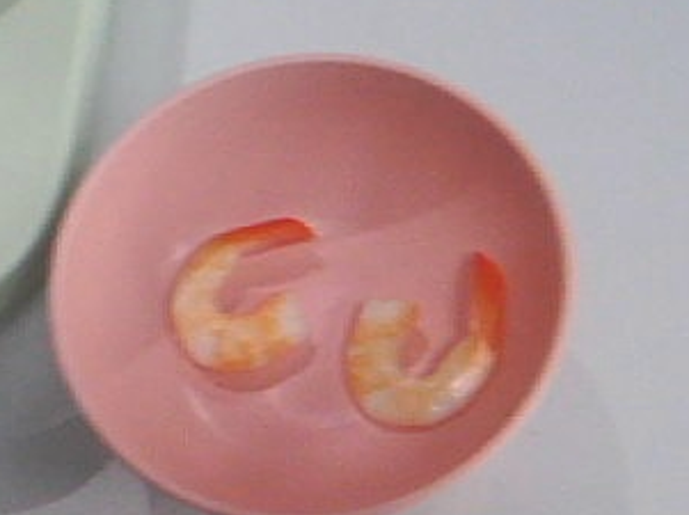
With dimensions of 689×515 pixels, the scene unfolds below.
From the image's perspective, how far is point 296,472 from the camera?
31.3 cm

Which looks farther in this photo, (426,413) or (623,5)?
(623,5)

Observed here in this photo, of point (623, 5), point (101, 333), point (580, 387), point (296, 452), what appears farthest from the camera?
point (623, 5)

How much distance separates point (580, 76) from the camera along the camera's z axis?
386mm

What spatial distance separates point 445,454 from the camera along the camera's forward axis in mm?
289

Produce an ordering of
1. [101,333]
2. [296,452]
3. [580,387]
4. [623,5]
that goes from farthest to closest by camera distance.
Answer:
[623,5], [580,387], [296,452], [101,333]

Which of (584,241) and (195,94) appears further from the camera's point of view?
(584,241)

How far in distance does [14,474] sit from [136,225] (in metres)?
0.09

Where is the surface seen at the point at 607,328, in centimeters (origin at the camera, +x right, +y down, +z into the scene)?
(7.7, 2.1, 34.8)

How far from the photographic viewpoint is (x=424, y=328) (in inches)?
13.08

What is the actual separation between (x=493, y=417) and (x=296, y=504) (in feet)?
0.18

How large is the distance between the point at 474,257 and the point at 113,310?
0.10 m

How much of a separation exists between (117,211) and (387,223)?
0.269 ft

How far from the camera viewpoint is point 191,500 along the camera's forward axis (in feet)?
0.86

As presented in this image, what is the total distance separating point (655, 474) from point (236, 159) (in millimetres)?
148

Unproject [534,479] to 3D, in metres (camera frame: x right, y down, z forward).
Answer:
(0.053, 0.063, 0.327)

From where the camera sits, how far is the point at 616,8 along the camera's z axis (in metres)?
0.40

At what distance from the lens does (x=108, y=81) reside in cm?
38.7

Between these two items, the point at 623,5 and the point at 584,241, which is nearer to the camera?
the point at 584,241

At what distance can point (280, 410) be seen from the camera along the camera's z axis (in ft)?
1.07

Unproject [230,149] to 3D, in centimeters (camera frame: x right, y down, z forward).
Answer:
(-3.3, -3.1, 32.6)

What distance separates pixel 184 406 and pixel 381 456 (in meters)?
0.06

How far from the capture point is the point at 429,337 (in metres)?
0.33
